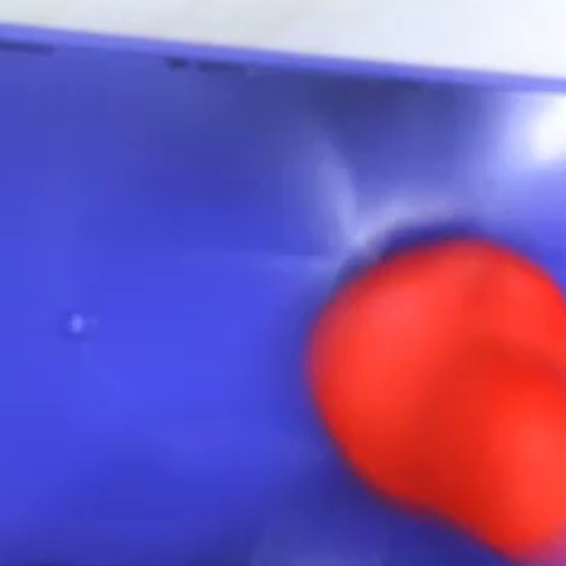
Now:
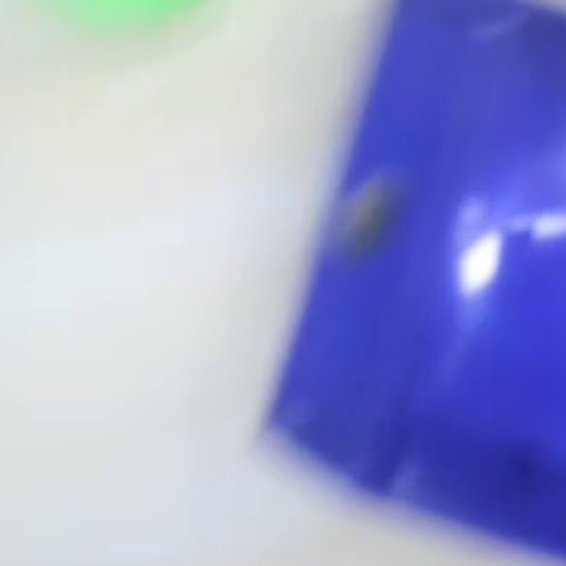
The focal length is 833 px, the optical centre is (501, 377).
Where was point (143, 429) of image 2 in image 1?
out of view
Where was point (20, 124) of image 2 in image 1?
out of view
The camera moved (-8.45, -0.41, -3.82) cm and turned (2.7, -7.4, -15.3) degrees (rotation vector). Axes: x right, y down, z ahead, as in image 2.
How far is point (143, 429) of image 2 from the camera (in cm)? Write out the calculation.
Same point in image 1: out of view, so can't triangulate
Depth by eye ≈ 24.2 cm
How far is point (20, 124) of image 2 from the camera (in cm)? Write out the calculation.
Same point in image 1: out of view, so can't triangulate
Depth by eye ≈ 23.7 cm
